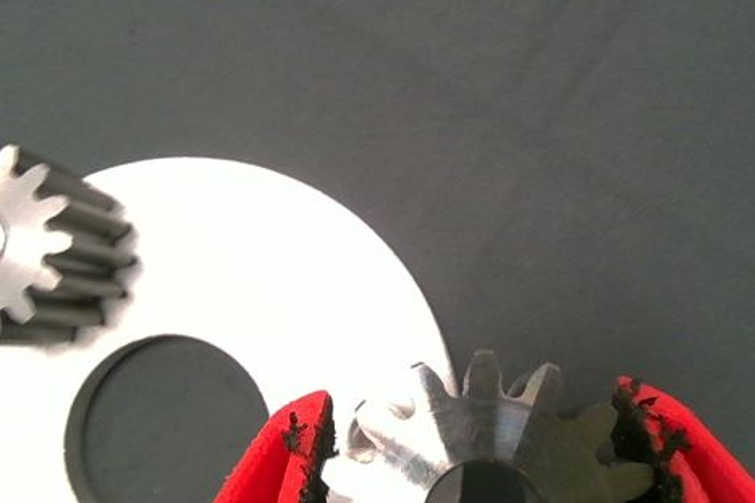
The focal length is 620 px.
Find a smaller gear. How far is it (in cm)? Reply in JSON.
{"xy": [8, 243], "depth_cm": 12.9}
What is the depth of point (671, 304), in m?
0.159
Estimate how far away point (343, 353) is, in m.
0.150
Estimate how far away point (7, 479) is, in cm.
14.7
